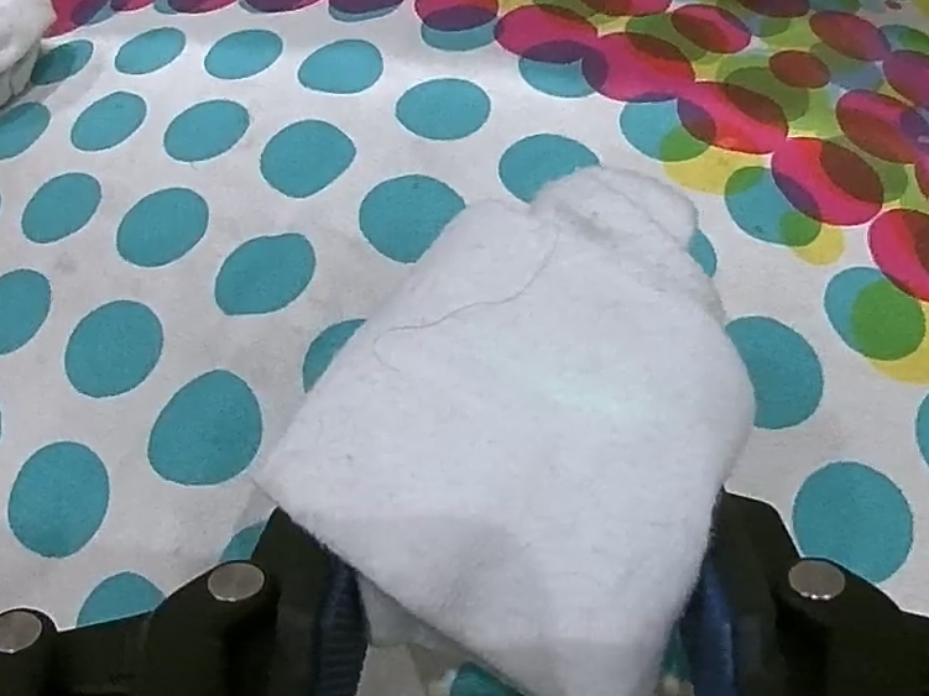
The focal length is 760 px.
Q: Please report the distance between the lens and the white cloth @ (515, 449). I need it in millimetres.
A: The depth is 84 millimetres.
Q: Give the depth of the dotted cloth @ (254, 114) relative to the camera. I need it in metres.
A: I'd estimate 0.19 metres.
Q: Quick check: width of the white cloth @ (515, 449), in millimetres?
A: Maybe 48 millimetres.
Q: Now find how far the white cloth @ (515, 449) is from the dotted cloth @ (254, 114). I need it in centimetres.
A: Close to 14 centimetres.
